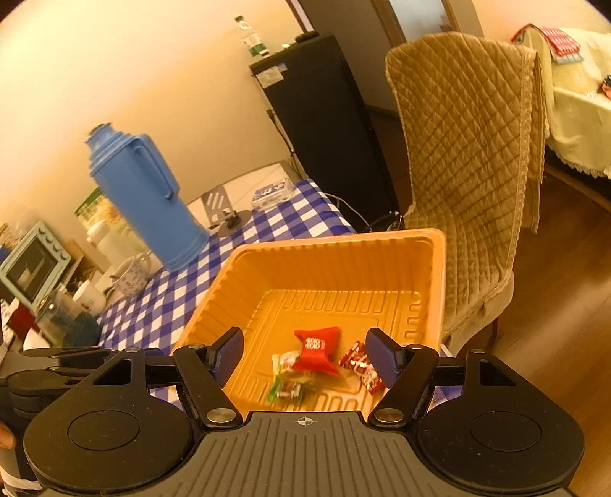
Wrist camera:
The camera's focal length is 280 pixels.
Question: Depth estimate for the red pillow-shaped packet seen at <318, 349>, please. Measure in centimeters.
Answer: 26.9 centimeters

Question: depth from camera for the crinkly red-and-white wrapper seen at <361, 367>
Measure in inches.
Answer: 9.7 inches

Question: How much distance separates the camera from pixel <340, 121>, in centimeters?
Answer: 87.6 centimeters

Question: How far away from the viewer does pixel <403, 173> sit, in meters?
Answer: 1.894 meters

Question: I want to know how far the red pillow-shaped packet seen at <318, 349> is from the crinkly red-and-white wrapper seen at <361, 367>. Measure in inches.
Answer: 1.8 inches

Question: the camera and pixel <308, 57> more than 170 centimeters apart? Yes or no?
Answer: no

